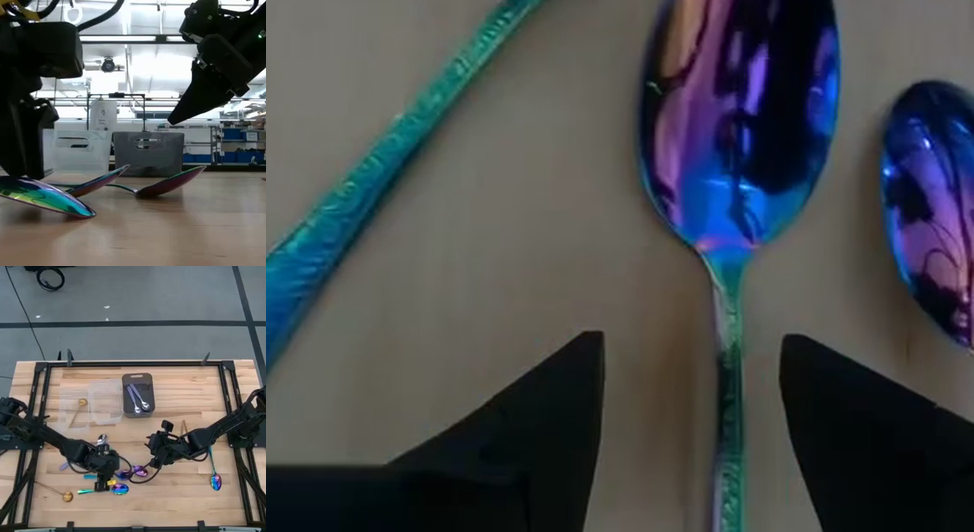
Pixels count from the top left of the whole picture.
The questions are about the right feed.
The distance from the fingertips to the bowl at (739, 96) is 0.05 m.
